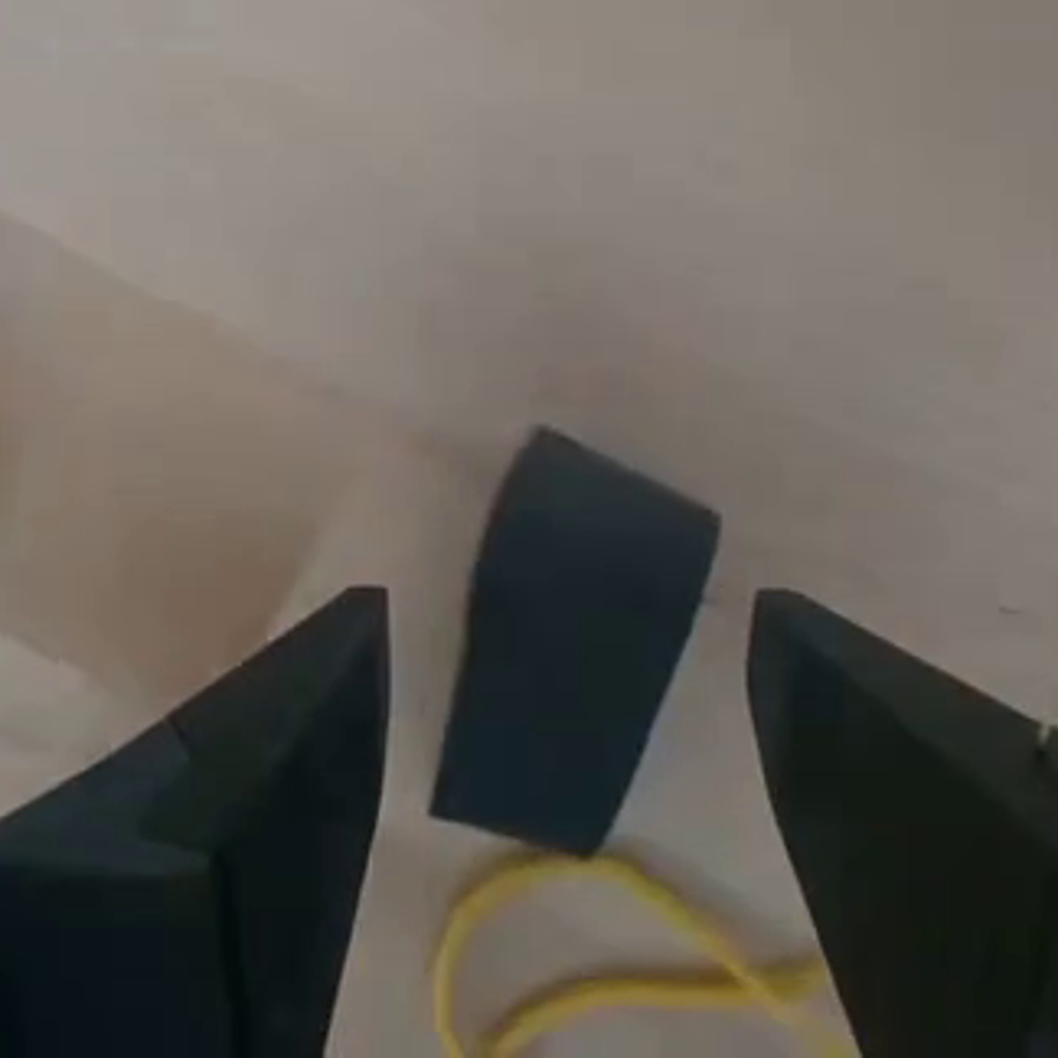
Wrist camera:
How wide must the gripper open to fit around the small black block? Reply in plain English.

About 25 millimeters across.

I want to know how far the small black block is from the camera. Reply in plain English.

126 millimeters.

